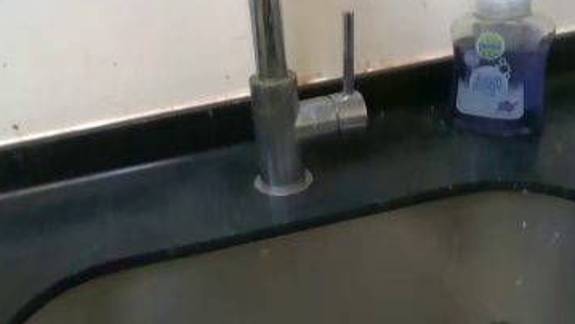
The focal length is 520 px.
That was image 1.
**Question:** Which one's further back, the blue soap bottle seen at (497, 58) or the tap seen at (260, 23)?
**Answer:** The blue soap bottle

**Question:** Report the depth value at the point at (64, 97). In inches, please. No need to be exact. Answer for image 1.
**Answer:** Approximately 14 inches

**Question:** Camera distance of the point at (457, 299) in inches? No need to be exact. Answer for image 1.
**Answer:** Approximately 13 inches

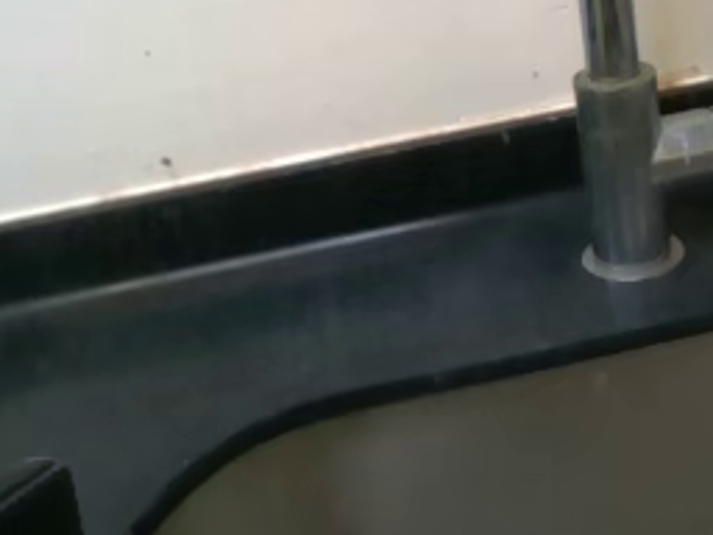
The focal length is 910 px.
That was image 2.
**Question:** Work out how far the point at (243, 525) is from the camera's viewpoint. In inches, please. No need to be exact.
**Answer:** Approximately 12 inches

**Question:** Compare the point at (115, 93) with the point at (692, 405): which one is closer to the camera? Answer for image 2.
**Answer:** The point at (692, 405)

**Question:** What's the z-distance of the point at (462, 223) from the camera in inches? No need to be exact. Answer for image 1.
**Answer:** Approximately 13 inches

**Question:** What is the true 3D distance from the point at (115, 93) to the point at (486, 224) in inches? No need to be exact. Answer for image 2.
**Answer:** Approximately 6 inches

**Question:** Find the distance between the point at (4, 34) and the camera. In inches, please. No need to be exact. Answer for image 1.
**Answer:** Approximately 13 inches

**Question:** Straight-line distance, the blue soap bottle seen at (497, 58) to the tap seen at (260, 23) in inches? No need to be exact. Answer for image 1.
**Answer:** Approximately 6 inches

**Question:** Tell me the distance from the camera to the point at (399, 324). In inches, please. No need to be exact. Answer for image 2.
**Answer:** Approximately 13 inches

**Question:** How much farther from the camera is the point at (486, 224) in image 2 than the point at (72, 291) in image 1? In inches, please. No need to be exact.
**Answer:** 3 inches

